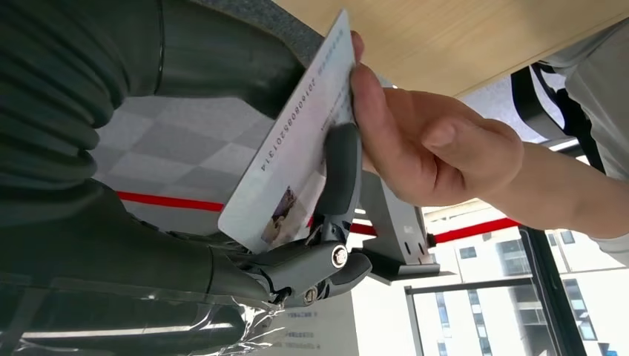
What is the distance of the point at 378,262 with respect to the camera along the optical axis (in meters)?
1.163

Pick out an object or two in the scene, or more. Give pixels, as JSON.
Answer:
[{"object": "ID card", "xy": [297, 148]}]

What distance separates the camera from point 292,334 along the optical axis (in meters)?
3.582
